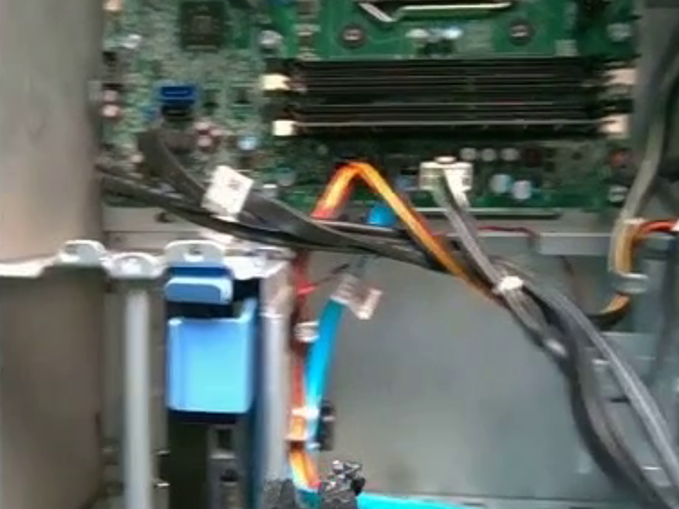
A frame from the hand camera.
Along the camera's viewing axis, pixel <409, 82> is 323 mm out.
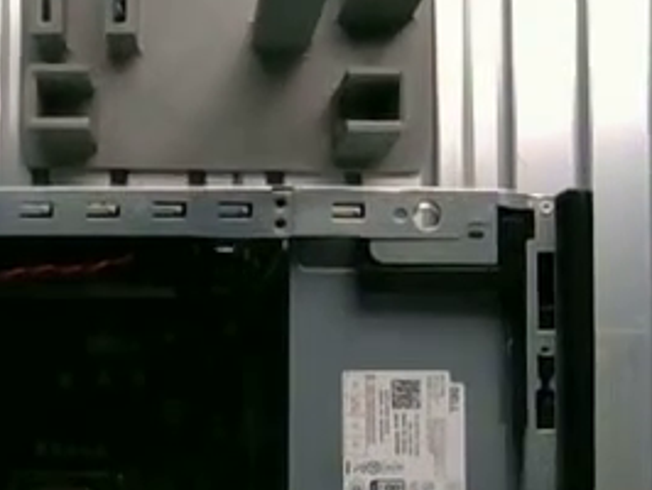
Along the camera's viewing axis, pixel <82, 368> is 457 mm out.
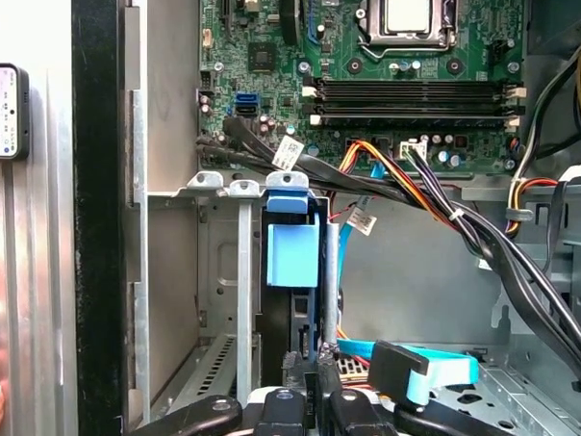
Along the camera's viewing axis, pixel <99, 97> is 141 mm out.
